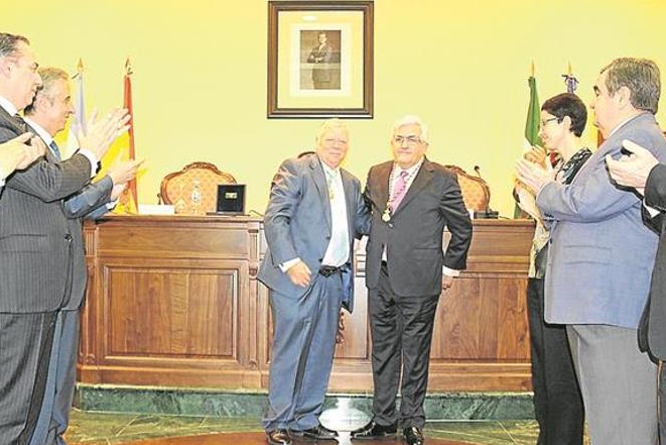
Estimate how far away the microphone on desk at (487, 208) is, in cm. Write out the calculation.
Edges: (478, 165), (485, 218)
Real size ≈ 32.3 cm
Size in the image = √((485 - 478)² + (218 - 165)²) = 53 px
Focal length ≈ 830 px
Distance = focal length × real size / size in the image = 830 × 32.3 / 53 = 505.8 cm
